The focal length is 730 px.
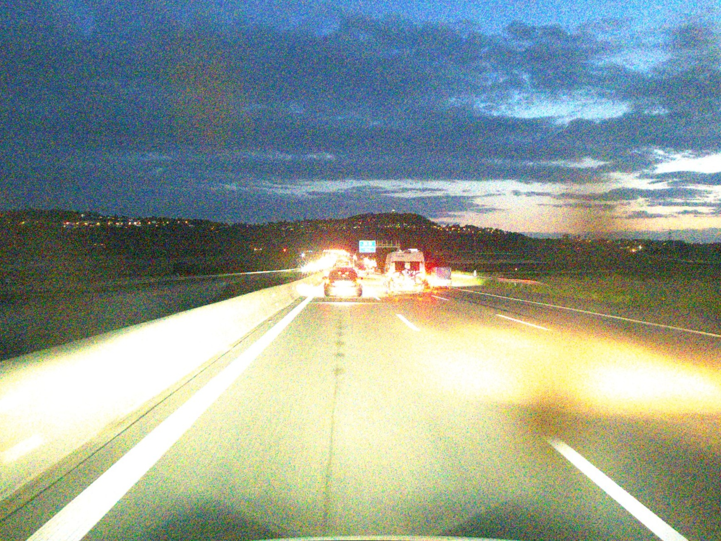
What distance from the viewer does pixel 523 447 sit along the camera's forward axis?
6.36 m

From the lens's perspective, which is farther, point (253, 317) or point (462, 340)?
point (253, 317)

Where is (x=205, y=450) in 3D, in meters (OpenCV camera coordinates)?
(-1.29, 1.43, 6.07)

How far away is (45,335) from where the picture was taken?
44.8 feet

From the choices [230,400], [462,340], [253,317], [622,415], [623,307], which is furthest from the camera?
[623,307]

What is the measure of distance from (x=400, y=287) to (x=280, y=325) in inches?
773

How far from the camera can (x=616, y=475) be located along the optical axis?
18.0ft

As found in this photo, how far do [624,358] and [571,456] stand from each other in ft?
23.9

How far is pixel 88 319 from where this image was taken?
16.2 metres

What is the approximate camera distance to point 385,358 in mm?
12467

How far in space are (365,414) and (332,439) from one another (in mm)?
1219

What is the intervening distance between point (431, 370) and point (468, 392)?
1841 millimetres

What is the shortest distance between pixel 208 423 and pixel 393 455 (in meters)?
2.15

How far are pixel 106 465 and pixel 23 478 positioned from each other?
733 millimetres

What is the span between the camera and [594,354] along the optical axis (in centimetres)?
1336

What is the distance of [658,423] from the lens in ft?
24.3

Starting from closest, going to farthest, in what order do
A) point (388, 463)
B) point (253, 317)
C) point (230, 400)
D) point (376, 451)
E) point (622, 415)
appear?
point (388, 463), point (376, 451), point (622, 415), point (230, 400), point (253, 317)

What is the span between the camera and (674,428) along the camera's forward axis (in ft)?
23.6

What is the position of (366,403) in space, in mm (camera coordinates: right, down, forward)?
(71, 1450, 8348)

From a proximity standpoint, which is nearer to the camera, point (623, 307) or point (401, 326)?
point (401, 326)

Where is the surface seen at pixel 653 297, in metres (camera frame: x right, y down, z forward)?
(12.92, 1.13, 32.12)

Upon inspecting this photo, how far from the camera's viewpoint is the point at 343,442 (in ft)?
21.1

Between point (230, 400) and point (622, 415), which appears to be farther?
point (230, 400)
